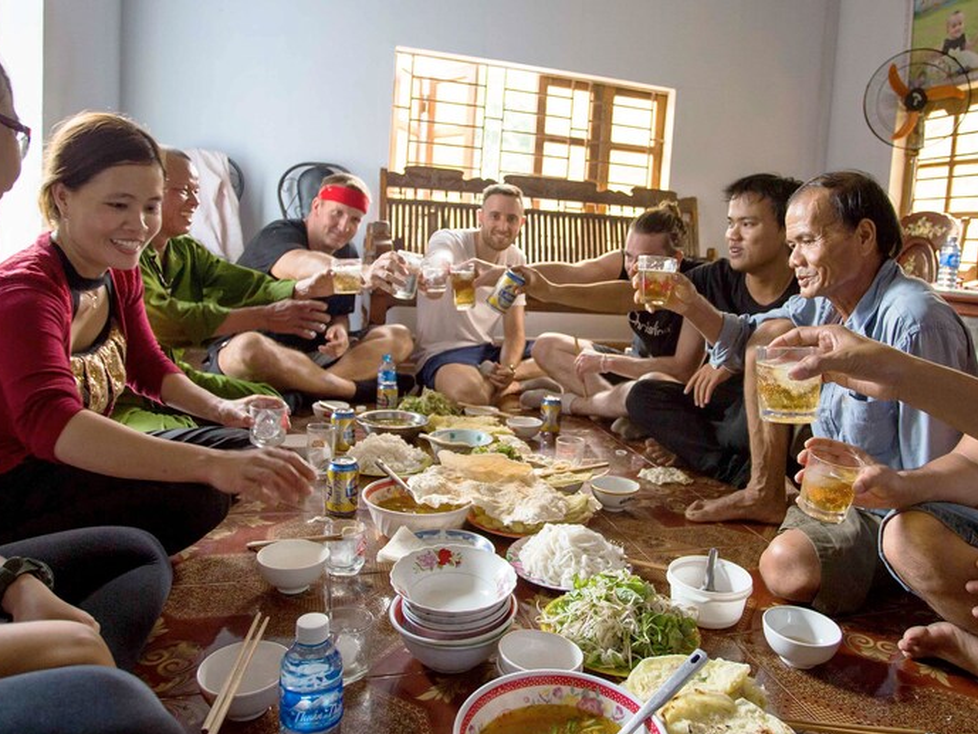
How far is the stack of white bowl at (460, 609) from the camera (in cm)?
174.2
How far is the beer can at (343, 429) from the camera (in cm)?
312.3
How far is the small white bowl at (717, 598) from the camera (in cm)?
202.0
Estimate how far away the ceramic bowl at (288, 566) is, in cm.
206.1
